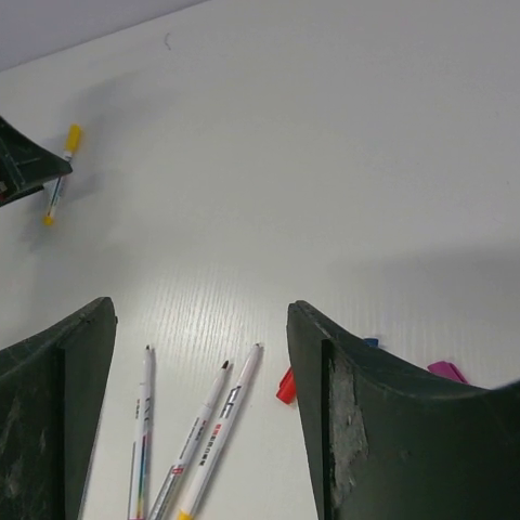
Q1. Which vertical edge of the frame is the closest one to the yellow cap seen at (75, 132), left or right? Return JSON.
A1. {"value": "left"}

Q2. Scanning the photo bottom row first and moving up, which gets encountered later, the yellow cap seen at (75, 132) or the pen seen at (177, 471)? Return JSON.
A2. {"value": "the yellow cap"}

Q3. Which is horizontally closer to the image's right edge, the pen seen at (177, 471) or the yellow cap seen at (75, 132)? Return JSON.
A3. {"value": "the pen"}

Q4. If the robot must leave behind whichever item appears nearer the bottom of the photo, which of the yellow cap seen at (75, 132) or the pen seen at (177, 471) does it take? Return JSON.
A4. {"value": "the yellow cap"}

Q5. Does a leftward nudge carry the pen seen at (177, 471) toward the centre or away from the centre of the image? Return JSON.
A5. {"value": "away from the centre"}

